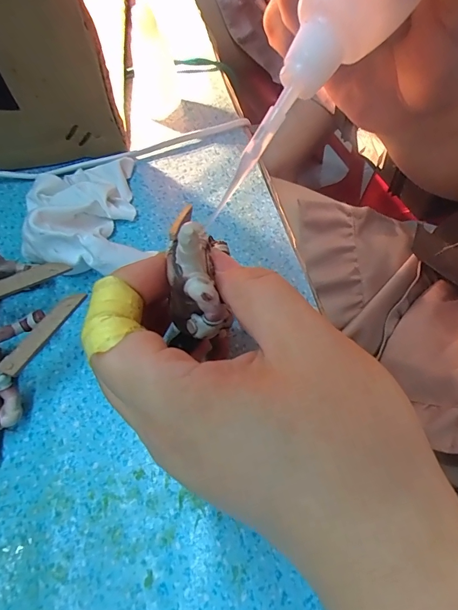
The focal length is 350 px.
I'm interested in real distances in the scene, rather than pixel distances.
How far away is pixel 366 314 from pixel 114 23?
54.3 cm

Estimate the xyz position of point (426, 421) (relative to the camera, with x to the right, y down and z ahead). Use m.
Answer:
(0.145, 0.085, 0.260)

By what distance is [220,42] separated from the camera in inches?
31.75

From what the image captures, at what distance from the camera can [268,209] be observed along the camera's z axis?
220mm

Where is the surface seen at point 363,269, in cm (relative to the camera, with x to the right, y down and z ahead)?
(12.3, -3.3, 32.3)

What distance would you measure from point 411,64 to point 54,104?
0.626 feet

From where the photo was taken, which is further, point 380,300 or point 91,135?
point 380,300

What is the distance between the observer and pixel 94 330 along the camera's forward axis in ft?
0.343

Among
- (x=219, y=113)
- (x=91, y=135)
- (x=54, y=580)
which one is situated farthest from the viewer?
(x=219, y=113)

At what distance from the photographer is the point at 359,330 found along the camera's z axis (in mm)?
309

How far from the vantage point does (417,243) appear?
0.348m

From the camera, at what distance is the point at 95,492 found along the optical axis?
0.145 metres

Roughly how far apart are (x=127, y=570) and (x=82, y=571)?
0.017 m

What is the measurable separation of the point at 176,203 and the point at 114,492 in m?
0.164

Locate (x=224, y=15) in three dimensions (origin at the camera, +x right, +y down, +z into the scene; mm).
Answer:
(-9, -623, 763)

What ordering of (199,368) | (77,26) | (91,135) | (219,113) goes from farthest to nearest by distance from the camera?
1. (219,113)
2. (91,135)
3. (77,26)
4. (199,368)

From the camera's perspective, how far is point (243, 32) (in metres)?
0.771

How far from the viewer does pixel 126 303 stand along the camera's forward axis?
0.113 meters

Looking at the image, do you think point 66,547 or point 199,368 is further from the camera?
point 66,547

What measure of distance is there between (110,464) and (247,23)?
917mm

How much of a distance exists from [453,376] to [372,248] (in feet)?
0.443

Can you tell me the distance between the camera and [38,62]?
0.190 meters

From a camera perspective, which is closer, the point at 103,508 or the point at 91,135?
the point at 103,508
